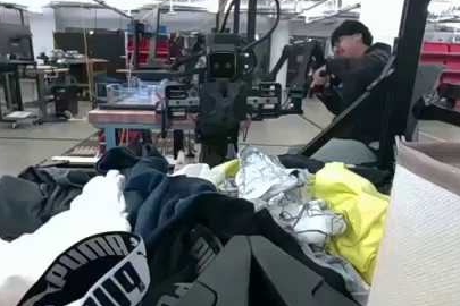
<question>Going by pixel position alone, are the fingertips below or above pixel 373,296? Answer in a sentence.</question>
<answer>The fingertips appear above pixel 373,296 in the picture.</answer>
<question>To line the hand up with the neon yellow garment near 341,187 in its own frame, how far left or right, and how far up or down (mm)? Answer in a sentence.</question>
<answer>The sideways and vertical offset from the gripper's axis to the neon yellow garment near 341,187 is 146 millimeters right and 102 millimeters down.</answer>
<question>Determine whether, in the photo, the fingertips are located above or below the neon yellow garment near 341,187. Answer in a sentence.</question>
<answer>The fingertips appear below the neon yellow garment near 341,187 in the photo.</answer>
